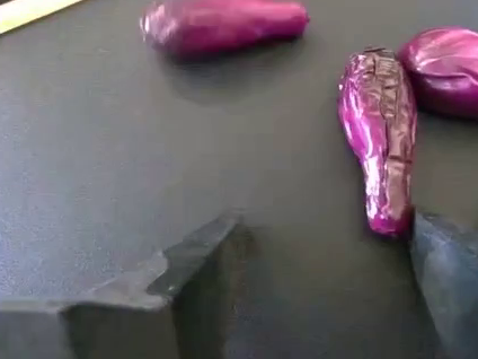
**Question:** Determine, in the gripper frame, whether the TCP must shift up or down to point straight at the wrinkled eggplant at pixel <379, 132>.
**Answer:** Move the gripper up.

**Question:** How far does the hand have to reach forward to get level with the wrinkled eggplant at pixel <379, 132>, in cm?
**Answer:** 0.7 centimetres forward.

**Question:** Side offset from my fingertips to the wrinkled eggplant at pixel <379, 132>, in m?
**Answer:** From here, 0.015 metres to the right.

